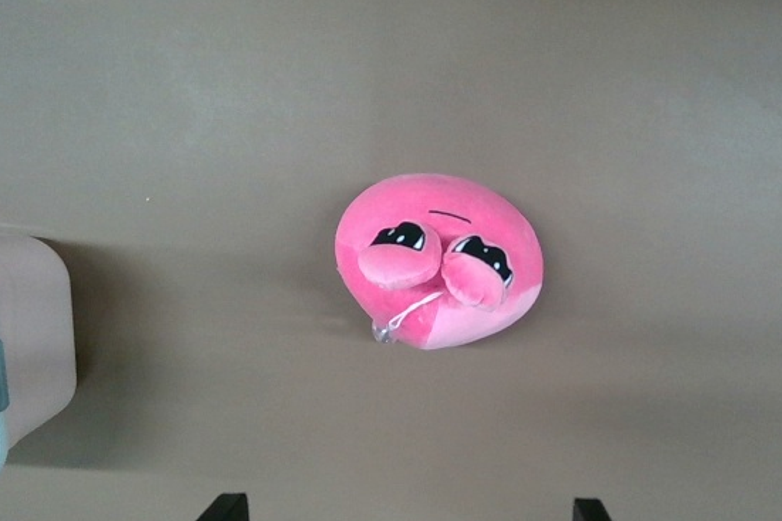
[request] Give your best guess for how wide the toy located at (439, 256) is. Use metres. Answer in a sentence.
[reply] To fit around the toy located at (439, 256), the fingers should spread 0.168 m.
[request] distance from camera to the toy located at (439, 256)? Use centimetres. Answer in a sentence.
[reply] Looking through the camera, the toy located at (439, 256) is about 39.7 cm away.
